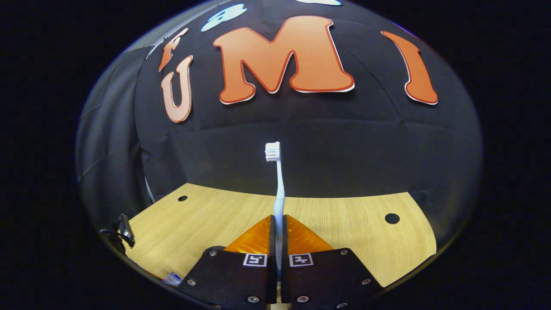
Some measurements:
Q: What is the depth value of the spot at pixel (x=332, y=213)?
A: 33.5 cm
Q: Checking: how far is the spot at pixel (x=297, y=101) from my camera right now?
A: 30.5 cm
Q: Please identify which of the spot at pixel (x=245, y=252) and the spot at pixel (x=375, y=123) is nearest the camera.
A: The spot at pixel (x=245, y=252)
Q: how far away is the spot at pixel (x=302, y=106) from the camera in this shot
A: 31.0 cm
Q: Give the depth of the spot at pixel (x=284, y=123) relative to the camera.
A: 34.6 cm
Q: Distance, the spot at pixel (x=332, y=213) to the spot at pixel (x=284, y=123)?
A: 29.3 cm
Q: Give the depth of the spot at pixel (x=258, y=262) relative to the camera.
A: 6.1 cm
